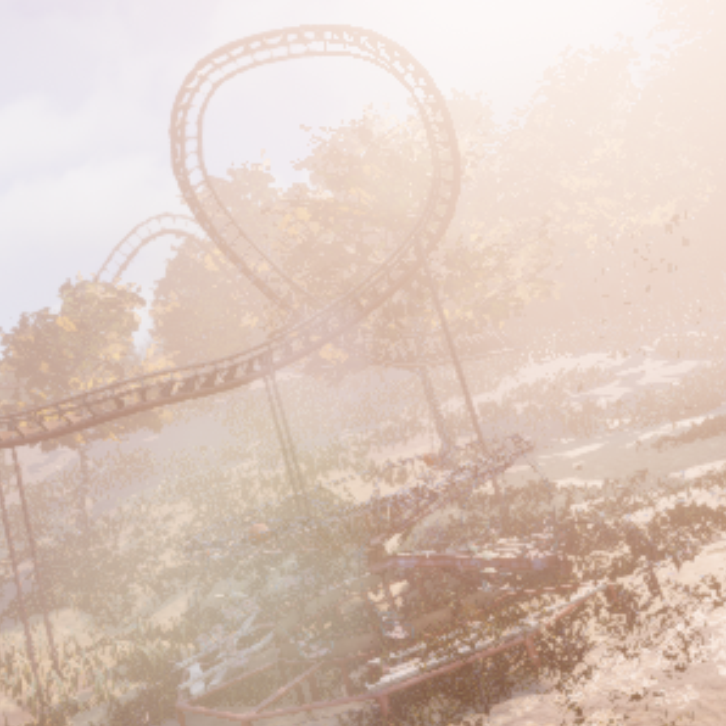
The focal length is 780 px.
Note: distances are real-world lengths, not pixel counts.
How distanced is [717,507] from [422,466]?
2295 centimetres

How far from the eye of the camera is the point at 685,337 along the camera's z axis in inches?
2532

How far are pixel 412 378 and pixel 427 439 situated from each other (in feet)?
84.9

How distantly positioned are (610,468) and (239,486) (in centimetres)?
2503

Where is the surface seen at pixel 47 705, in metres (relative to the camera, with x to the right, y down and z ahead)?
(-9.78, 10.34, 25.96)

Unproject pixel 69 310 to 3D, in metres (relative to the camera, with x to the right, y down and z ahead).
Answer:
(-18.33, -3.56, 48.69)

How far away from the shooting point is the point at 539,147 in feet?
236

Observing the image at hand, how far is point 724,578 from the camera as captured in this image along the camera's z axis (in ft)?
61.3

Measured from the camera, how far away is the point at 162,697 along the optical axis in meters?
23.0

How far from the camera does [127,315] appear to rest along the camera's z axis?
49580 mm

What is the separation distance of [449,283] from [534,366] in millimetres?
32575

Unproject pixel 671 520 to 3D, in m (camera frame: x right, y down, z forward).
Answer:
(9.31, 4.54, 24.45)

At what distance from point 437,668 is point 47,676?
17081mm

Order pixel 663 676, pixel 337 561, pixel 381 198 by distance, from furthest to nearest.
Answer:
pixel 381 198 → pixel 337 561 → pixel 663 676

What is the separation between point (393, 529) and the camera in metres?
21.0

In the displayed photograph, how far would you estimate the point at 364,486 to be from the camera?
156 ft

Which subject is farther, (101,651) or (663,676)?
(101,651)

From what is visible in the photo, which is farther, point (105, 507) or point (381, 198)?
point (105, 507)

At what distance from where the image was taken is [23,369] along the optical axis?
4982cm

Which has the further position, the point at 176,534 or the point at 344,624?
the point at 176,534

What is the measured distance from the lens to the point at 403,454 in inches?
2054

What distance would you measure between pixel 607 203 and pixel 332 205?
31037 millimetres

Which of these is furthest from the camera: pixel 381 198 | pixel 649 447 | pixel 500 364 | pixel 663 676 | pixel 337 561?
pixel 500 364
